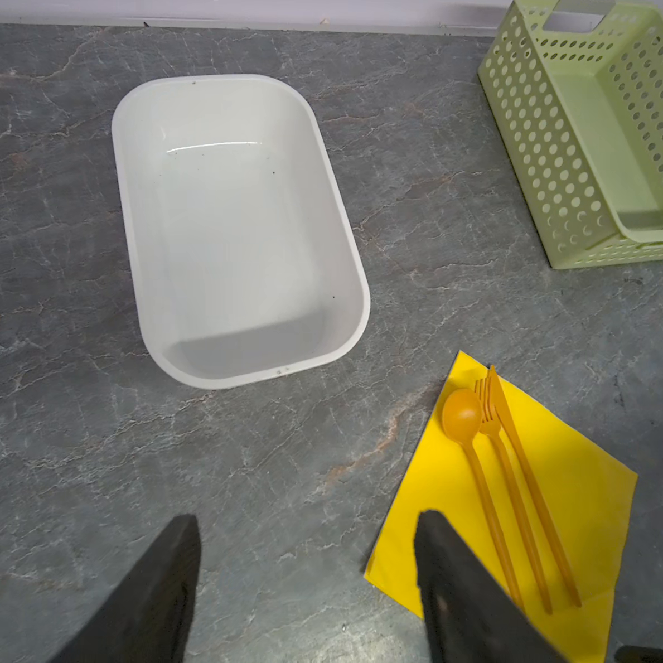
(1) Which way, right or left, would I slide the gripper in a photo edit to move it toward the fork @ [482, 390]?
Solution: Right.
(2) Which of the gripper's sides, left or right, faces the fork @ [482, 390] from the wrist camera's view?
Solution: Right.
